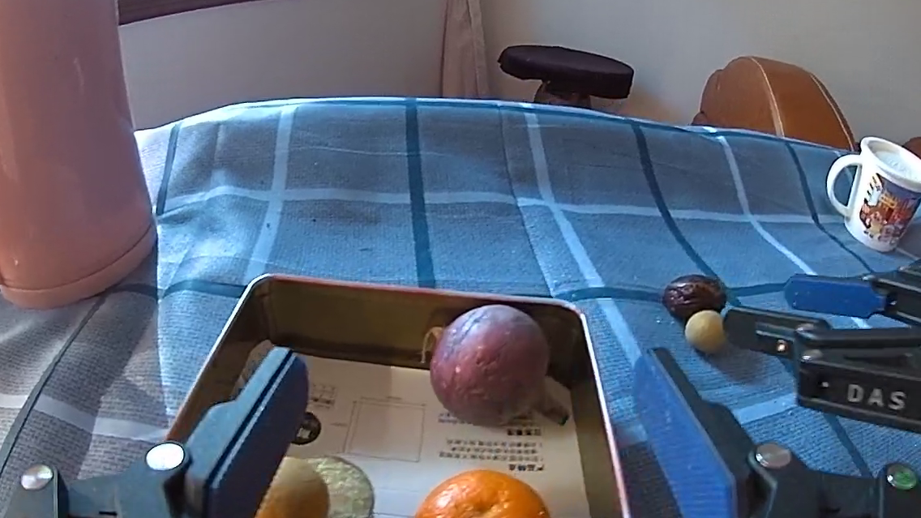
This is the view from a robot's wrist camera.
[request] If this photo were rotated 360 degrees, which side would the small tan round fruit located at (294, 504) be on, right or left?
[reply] Left
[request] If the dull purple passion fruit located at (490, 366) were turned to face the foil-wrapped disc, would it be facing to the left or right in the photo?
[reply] Left
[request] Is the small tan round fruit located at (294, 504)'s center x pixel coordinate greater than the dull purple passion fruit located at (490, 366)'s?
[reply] No
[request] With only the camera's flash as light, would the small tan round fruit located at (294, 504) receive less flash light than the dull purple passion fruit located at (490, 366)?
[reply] No
